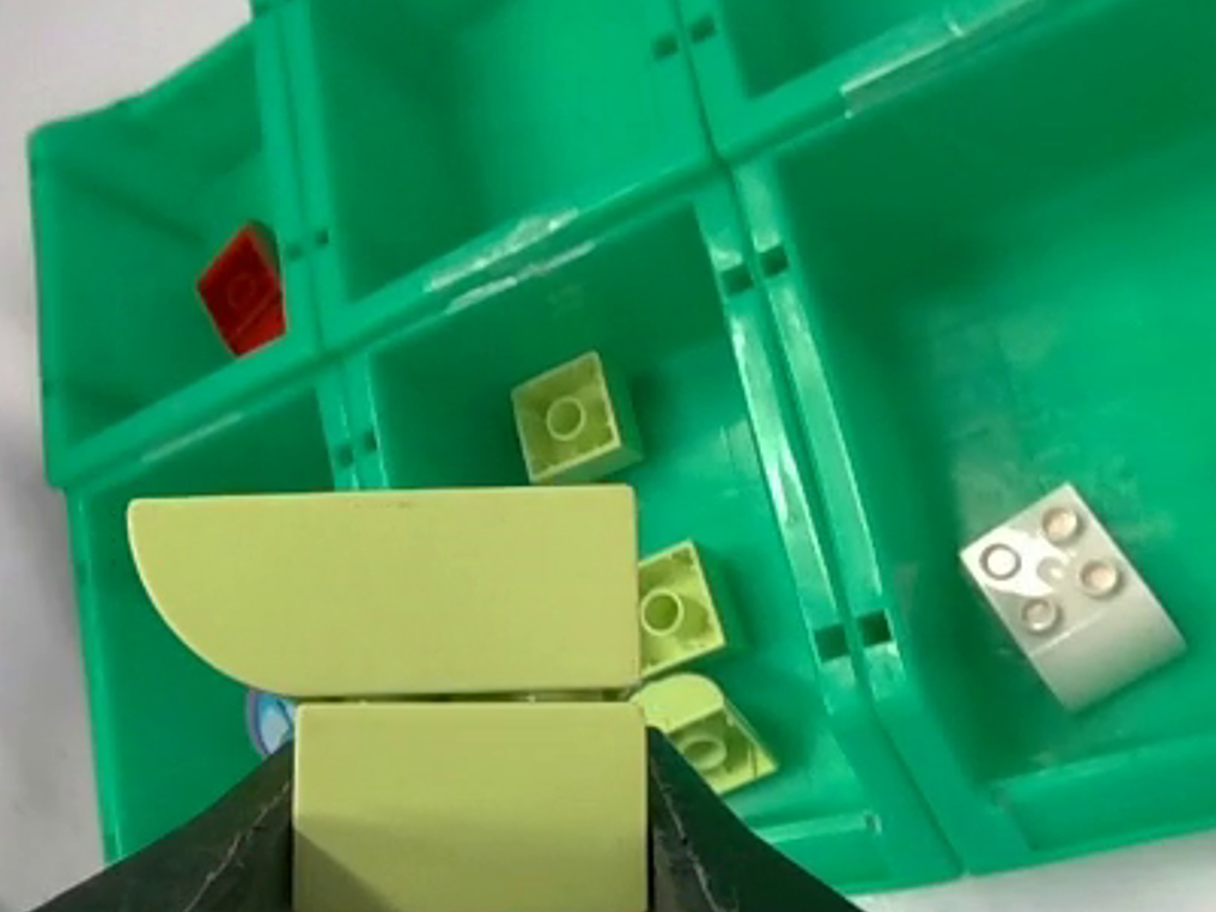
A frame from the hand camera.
the red brick @ column 241, row 284 distance to camera: 439 mm
the white brick @ column 1074, row 594 tip-to-tip length: 49 mm
Euclidean distance the white brick @ column 1074, row 594 to the tray @ column 962, row 791: 62 mm
lens-to-white brick @ column 1074, row 594 distance: 288 mm
